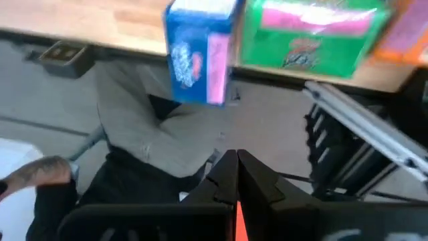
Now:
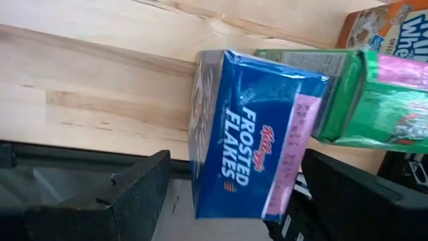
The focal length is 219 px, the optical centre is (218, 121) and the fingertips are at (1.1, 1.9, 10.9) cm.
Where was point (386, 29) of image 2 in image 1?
out of view
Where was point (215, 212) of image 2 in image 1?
[181, 97]
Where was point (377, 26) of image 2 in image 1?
out of view
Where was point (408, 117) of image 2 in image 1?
[295, 49]
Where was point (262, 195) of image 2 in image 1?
[203, 91]
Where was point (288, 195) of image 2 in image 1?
[220, 93]
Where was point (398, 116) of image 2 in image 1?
[286, 49]
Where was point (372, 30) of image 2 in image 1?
out of view
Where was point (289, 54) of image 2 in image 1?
out of view
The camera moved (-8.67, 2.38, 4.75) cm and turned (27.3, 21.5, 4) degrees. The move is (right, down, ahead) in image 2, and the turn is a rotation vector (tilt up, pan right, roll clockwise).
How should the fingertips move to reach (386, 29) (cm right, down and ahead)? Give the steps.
Same point in image 1: out of view, so can't triangulate
Depth ≈ 15.8 cm
Right of the camera ≈ 12.3 cm
Down from the camera ≈ -6.7 cm
From the fingertips = (right, down, depth) - fingertips = (12.3, -6.7, 15.8) - (1.1, 1.9, 10.9) = (11.2, -8.6, 4.9) cm
Between the fingers? no
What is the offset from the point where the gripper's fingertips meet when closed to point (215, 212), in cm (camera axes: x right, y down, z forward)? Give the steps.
Same point in image 1: (181, 97)
Lens distortion: small
With the camera's turn undone = (181, 97) rotated by (-27.3, -21.5, -4) degrees = (80, 218)
Shift in x = 80 - 215 = -135 px
Pixels from centre = 80 - 218 = -138 px
Depth = (focal length · move right - pixels from centre · move ahead) / shift = (219 · (-8.67) - (-138) · 4.75) / (-135) = (-1898.73 - (-655.5)) / (-135) = -1243.23 / (-135) = 9.2 cm
Right of the camera = (x - centre x) · depth / focal length = (215 - 218) · 9.2 / 219 = -0.1 cm
Down from the camera = (y - centre y) · depth / focal length = (212 - 121) · 9.2 / 219 = 3.8 cm
From the fingertips = (right, down, depth) - fingertips = (-0.1, 3.8, 9.2) - (1.1, 1.9, 10.9) = (-1.2, 1.9, -1.7) cm
Between the fingers? maybe
